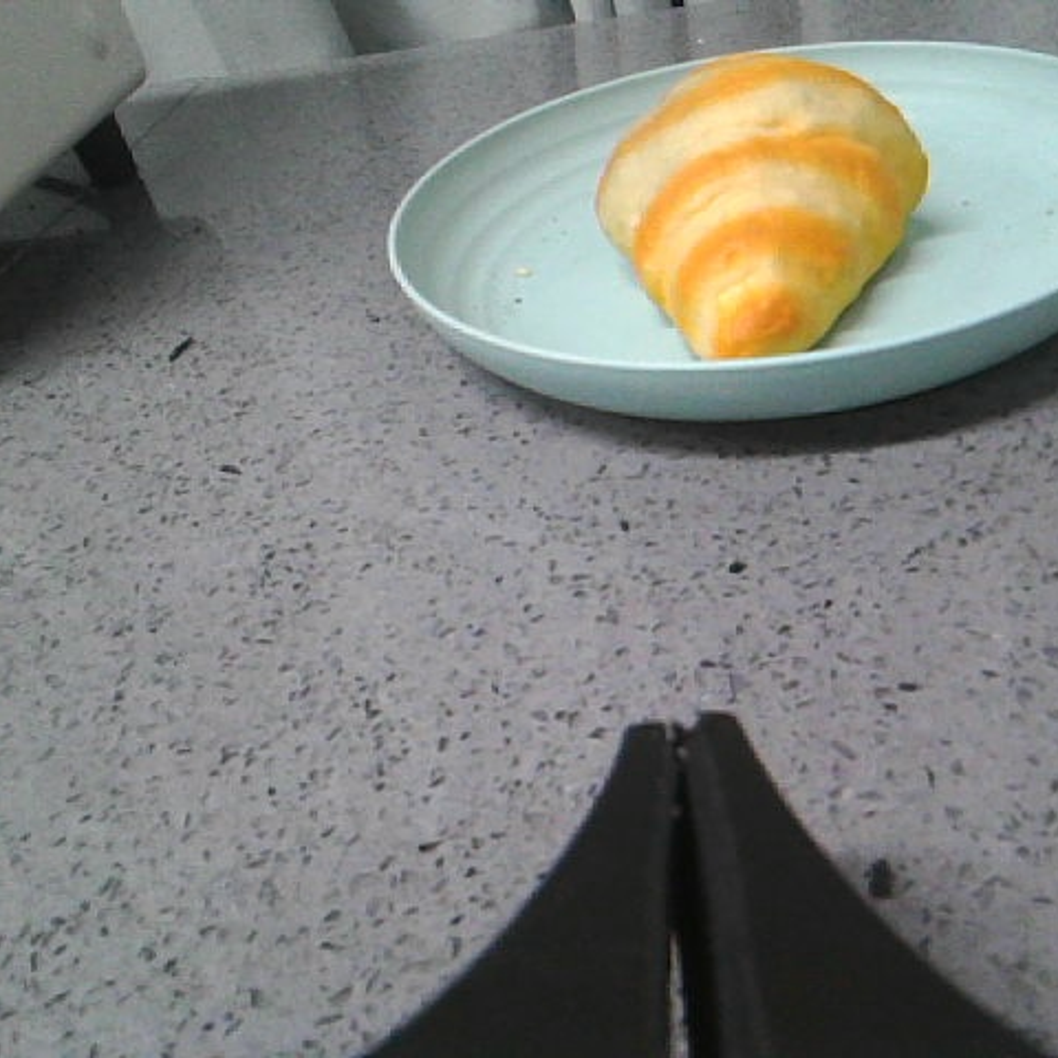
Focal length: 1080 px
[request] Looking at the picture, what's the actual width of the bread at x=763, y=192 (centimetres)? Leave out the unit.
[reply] 7.4
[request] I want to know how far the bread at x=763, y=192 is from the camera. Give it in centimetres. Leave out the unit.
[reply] 24.4
